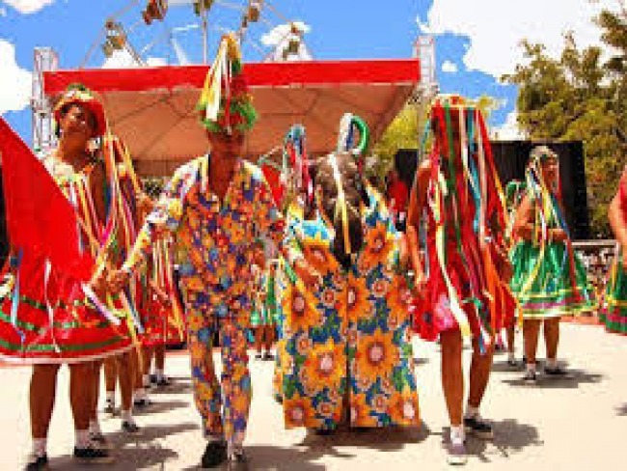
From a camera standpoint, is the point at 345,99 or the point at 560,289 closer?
the point at 560,289

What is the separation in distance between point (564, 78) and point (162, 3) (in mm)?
19611

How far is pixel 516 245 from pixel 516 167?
13.2 meters

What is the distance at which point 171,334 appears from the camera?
612cm

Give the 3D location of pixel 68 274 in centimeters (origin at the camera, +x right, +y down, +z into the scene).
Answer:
(-128, 20, 358)

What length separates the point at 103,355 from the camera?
11.7 ft

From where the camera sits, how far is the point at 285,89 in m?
9.76

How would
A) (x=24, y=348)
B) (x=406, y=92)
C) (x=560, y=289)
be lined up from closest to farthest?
(x=24, y=348), (x=560, y=289), (x=406, y=92)

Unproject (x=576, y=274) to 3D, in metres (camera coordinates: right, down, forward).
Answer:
(2.30, 0.34, 5.99)

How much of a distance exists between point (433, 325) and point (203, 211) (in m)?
1.40

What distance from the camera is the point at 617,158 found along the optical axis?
2284cm

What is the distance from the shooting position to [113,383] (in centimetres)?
525

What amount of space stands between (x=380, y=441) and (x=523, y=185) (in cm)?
341

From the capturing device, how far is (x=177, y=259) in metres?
3.60

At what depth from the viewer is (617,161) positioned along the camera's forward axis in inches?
894

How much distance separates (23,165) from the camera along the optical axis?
3.52m

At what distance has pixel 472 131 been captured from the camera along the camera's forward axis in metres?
3.99

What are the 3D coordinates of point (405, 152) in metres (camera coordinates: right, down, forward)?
(2.20, -2.00, 16.39)

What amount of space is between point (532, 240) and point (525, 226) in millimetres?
171

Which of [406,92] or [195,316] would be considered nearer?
[195,316]

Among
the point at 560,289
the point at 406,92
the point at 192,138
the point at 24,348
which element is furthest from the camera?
the point at 192,138

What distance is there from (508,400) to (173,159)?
9.61 m
